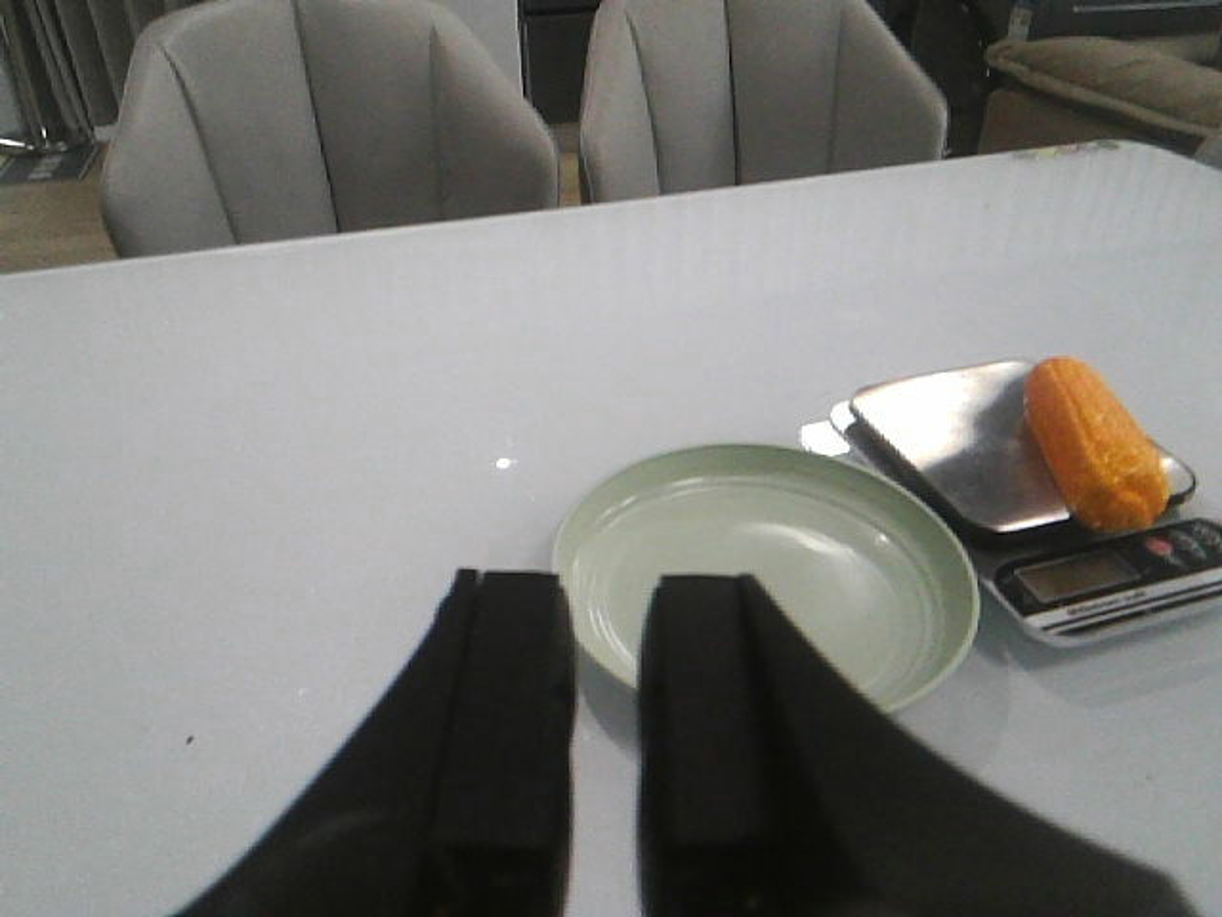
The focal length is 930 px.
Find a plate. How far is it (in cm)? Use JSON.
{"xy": [860, 564], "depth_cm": 47.5}
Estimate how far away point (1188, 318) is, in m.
0.71
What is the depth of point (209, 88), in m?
1.06
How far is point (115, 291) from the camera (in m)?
0.79
